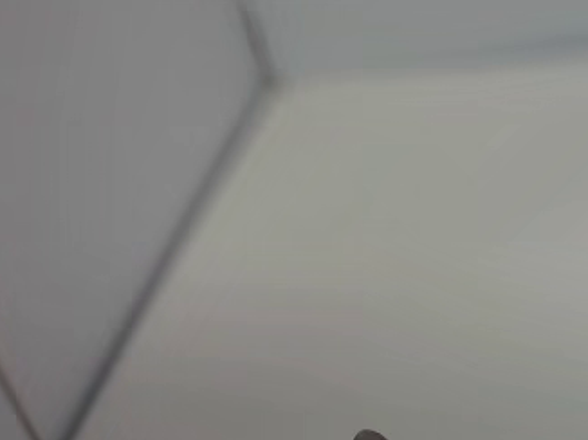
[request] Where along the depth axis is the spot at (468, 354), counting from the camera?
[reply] 61.0 cm
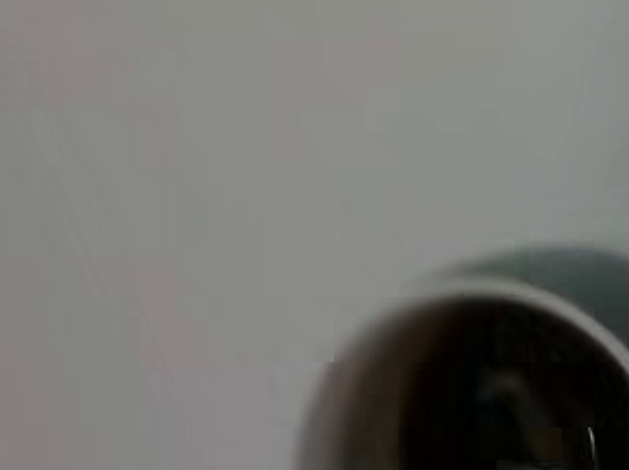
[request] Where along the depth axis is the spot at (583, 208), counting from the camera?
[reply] 31.6 cm
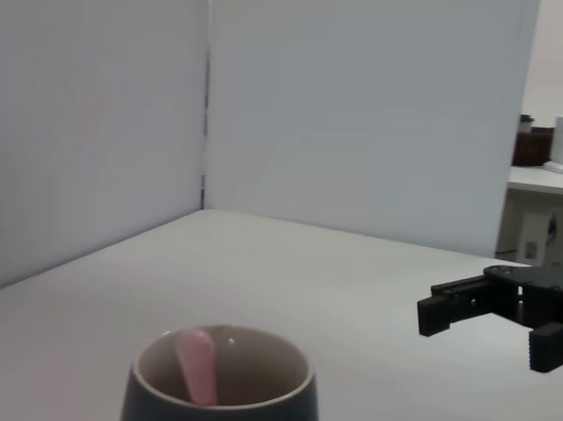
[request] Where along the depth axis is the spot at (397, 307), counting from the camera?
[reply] 59.2 cm
